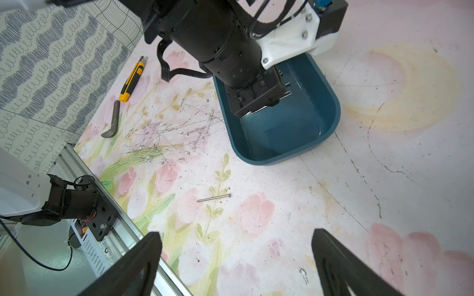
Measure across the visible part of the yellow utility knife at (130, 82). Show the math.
Actual size: about 13.5 cm
Opposite edges: (121, 101), (142, 62)
Size in the image = sqrt((142 - 121)^2 + (101 - 62)^2) = 44 px
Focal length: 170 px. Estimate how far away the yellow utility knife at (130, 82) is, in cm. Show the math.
Distance from the camera = focal length * actual size / size in the image = 170 * 13.5 / 44 = 52.2 cm
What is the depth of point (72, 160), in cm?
54.8
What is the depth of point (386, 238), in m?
0.217
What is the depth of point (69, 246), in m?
0.426
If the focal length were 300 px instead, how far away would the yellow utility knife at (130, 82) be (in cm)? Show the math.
Distance from the camera = focal length * actual size / size in the image = 300 * 13.5 / 44 = 92.0 cm
